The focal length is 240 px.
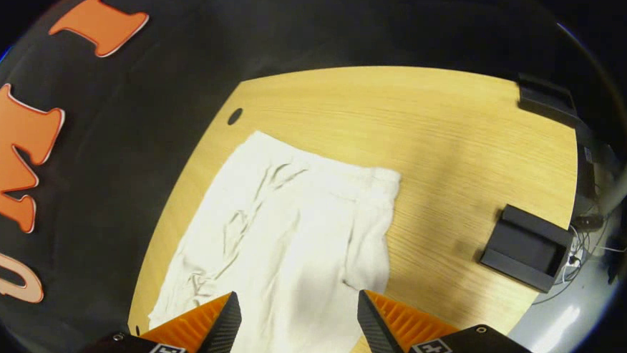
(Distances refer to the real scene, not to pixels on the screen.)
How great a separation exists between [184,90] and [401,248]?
0.633 metres

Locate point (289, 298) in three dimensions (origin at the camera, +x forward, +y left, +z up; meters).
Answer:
(0.205, 0.023, -0.142)

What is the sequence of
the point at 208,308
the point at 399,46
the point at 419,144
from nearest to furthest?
the point at 208,308 → the point at 419,144 → the point at 399,46

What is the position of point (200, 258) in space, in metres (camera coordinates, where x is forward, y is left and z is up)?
(0.332, 0.192, -0.157)

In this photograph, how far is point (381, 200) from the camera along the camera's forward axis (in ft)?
0.707

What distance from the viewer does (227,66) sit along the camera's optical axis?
0.572 m

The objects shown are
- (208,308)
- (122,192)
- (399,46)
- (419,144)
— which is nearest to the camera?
(208,308)

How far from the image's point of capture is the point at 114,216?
0.447 metres

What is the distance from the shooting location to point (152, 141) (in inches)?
19.33

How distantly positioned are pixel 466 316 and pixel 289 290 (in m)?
0.177

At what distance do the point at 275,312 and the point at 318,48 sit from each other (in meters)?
0.783

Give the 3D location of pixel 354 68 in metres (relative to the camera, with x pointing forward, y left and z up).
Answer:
(0.364, -0.077, 0.220)

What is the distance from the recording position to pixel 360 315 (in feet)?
0.400

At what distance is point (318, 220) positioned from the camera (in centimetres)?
24.1

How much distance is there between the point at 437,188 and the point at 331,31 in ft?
2.286

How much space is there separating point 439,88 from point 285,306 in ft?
1.126

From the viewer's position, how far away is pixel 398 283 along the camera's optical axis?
16.9cm

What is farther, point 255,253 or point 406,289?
point 255,253

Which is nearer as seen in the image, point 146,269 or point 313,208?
point 313,208

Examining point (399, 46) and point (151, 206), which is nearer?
point (151, 206)

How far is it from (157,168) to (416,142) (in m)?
0.614

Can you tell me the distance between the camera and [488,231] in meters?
0.146

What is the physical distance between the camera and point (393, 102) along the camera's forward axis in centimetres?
27.5
